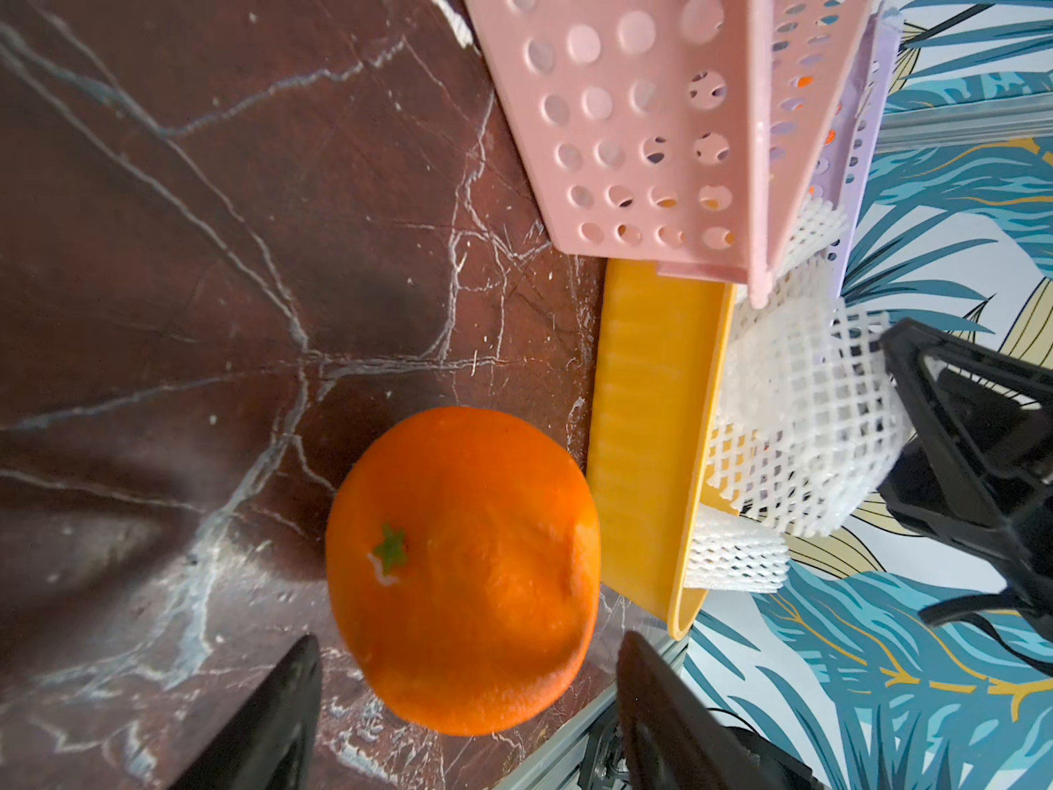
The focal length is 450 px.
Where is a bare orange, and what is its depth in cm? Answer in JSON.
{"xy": [460, 566], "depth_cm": 9.3}
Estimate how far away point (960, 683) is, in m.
0.53
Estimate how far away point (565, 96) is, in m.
0.13
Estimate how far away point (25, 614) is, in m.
0.09
